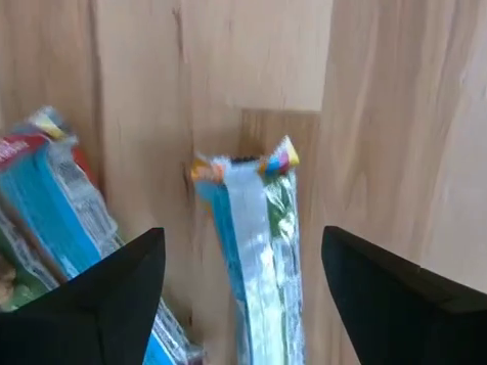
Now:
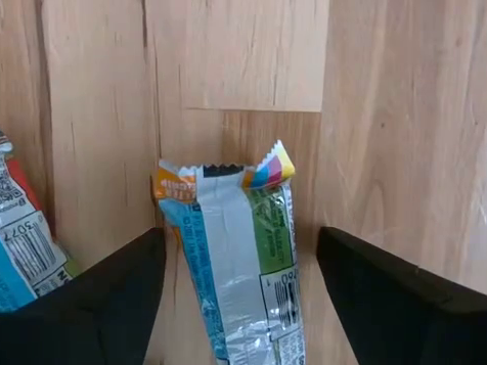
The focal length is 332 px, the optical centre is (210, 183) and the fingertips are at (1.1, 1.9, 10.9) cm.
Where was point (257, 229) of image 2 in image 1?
[269, 205]
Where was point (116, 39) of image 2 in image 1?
[156, 52]
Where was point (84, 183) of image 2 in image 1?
[130, 166]
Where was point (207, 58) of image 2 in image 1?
[230, 71]
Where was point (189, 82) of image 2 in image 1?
[216, 87]
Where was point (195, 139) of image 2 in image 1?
[220, 132]
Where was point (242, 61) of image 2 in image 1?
[259, 73]
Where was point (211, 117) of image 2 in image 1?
[233, 116]
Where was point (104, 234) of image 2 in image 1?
[145, 208]
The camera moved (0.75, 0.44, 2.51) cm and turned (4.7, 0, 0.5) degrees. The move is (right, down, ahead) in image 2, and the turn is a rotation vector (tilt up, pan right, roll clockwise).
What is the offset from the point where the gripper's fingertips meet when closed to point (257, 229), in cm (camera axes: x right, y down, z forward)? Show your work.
Same point in image 1: (269, 205)
Lens distortion: small
Without the rotation = (269, 205) rotated by (-4.7, 0, -0.5) degrees = (270, 232)
Parallax in x = 270 - 257 = 13 px
Pixels from centre = 270 - 210 = 60 px
Depth = (focal length * move right - pixels from centre * move ahead) / parallax = (332 * 0.75 - 60 * 2.51) / 13 = (249 - 150.6) / 13 = 98.4 / 13 = 7.6 cm
Right of the camera = (x - centre x) * depth / focal length = (257 - 210) * 7.6 / 332 = 1.1 cm
Down from the camera = (y - centre y) * depth / focal length = (229 - 183) * 7.6 / 332 = 1.1 cm
Offset = (right, down, depth) - fingertips = (1.1, 1.1, 7.6) - (1.1, 1.9, 10.9) = (0.0, -0.8, -3.3) cm
Between the fingers? no
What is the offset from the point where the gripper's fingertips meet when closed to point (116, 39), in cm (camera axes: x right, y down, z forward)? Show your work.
Same point in image 1: (156, 52)
Lens distortion: small
Without the rotation = (156, 52) rotated by (-4.7, 0, -0.5) degrees = (157, 83)
Parallax in y = 83 - 39 = 44 px
Pixels from centre = 83 - 183 = -100 px
Depth = (focal length * move down - pixels from centre * move ahead) / parallax = (332 * 0.44 - (-100) * 2.51) / 44 = (146.08 - (-251)) / 44 = 397.08 / 44 = 9.0 cm
Right of the camera = (x - centre x) * depth / focal length = (116 - 210) * 9.0 / 332 = -2.5 cm
Down from the camera = (y - centre y) * depth / focal length = (39 - 183) * 9.0 / 332 = -3.9 cm
Offset = (right, down, depth) - fingertips = (-2.5, -3.9, 9.0) - (1.1, 1.9, 10.9) = (-3.6, -5.8, -1.9) cm
Between the fingers? no
